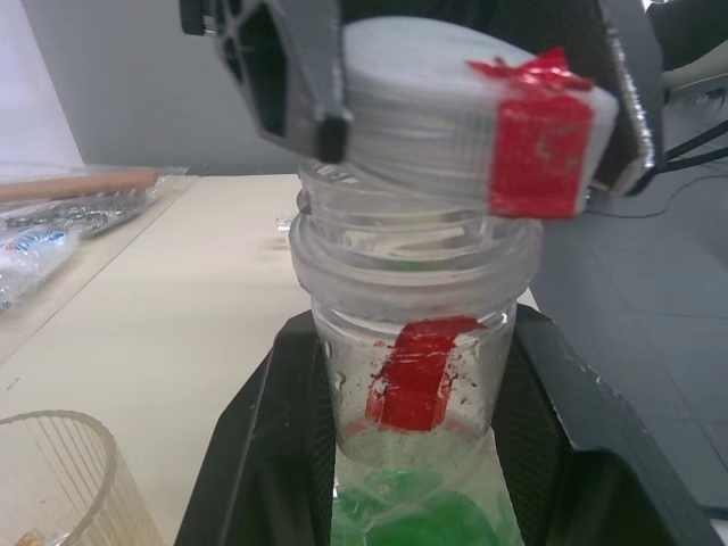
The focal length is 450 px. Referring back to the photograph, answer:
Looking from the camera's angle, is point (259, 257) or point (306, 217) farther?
point (259, 257)

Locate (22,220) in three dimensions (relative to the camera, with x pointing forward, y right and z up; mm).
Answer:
(454, -351, 55)

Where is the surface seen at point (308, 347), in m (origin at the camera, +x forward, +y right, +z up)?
(0.071, -0.009, -0.012)

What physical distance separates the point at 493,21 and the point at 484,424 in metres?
0.07

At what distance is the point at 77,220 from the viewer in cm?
44.4

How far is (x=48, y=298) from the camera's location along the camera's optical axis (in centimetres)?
37.8

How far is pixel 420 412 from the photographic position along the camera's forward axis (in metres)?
0.07

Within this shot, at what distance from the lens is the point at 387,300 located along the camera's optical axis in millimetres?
58

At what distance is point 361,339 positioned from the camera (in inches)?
2.45

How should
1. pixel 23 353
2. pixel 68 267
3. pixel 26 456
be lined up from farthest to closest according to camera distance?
pixel 68 267, pixel 23 353, pixel 26 456

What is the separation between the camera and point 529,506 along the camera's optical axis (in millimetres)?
63

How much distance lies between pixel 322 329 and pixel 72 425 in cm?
13.2

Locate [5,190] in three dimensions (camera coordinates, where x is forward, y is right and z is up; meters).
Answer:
(0.510, -0.415, 0.097)

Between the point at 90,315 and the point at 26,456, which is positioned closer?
the point at 26,456

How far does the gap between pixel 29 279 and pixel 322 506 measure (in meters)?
0.39

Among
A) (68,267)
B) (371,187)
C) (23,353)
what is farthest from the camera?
(68,267)

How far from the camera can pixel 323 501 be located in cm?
6.3

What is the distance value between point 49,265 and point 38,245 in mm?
20

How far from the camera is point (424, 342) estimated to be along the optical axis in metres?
0.06

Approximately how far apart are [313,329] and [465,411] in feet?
0.09

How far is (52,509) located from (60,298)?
26.8cm

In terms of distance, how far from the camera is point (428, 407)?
0.214ft

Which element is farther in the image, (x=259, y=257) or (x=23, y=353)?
(x=259, y=257)
